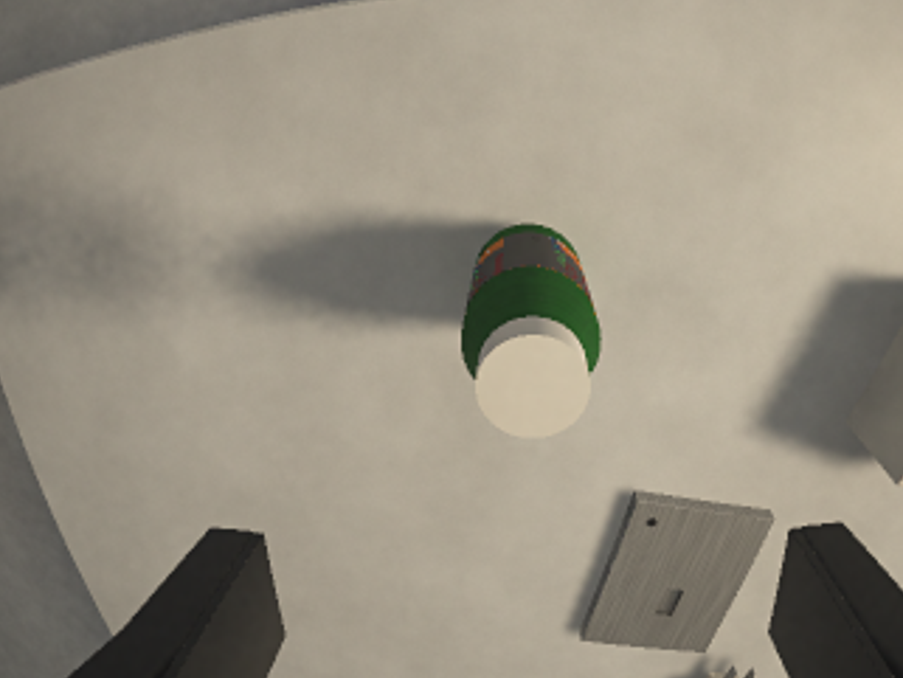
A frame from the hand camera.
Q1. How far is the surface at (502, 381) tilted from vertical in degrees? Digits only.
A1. 90

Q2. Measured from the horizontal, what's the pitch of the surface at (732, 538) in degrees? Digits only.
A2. 0

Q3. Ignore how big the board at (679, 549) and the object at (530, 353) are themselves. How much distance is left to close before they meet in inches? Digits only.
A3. 4

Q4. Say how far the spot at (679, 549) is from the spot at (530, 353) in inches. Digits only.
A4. 7

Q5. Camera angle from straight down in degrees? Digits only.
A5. 23

